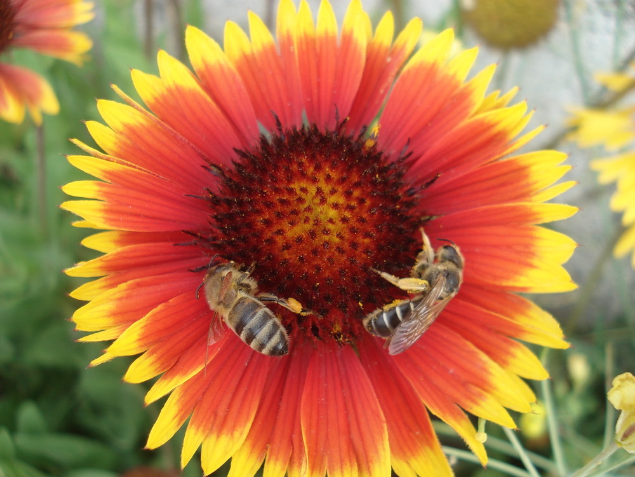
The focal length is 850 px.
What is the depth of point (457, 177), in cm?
9.9
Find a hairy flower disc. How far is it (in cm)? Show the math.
Pixel: (317, 223)
Edges: (239, 160), (392, 294)
Size in the image = √((392 - 239)² + (294 - 160)²) = 203 px
Physical size ≈ 2.3 cm
Distance = focal length · physical size / size in the image = 850 · 2.3 / 203 = 9.6 cm
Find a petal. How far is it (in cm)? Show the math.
Pixel: (500, 180)
Edges: (423, 203), (569, 166)
Size in the image = √((569 - 423)² + (203 - 166)²) = 151 px
Physical size ≈ 1.7 cm
Distance = focal length · physical size / size in the image = 850 · 1.7 / 151 = 9.6 cm
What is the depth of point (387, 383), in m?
0.097
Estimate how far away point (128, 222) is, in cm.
9.1
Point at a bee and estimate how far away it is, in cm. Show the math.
Pixel: (425, 301)
Edges: (384, 346), (455, 245)
Size in the image = √((455 - 384)² + (346 - 245)²) = 123 px
Physical size ≈ 1.3 cm
Distance = focal length · physical size / size in the image = 850 · 1.3 / 123 = 9.0 cm
